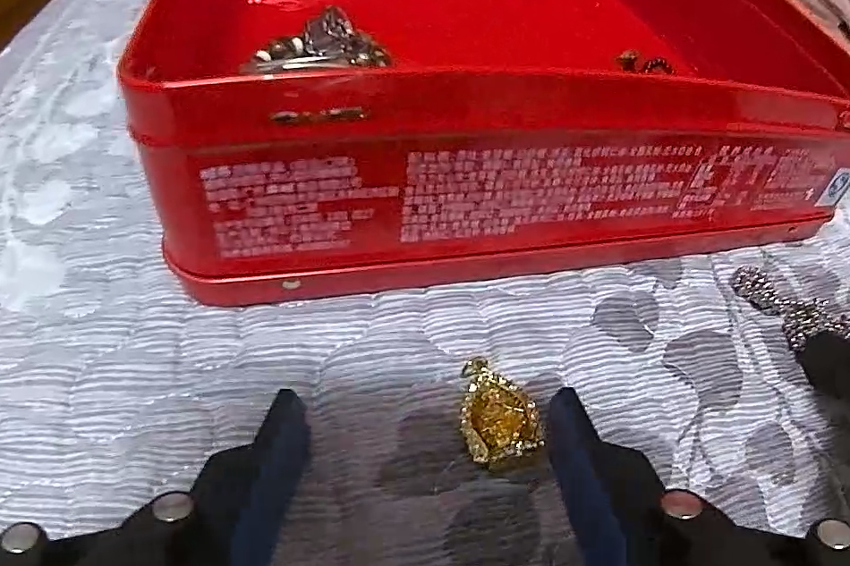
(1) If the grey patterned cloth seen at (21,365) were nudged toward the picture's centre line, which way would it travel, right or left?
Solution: Right.
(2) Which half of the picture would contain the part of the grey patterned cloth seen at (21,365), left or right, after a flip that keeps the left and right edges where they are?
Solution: Left.
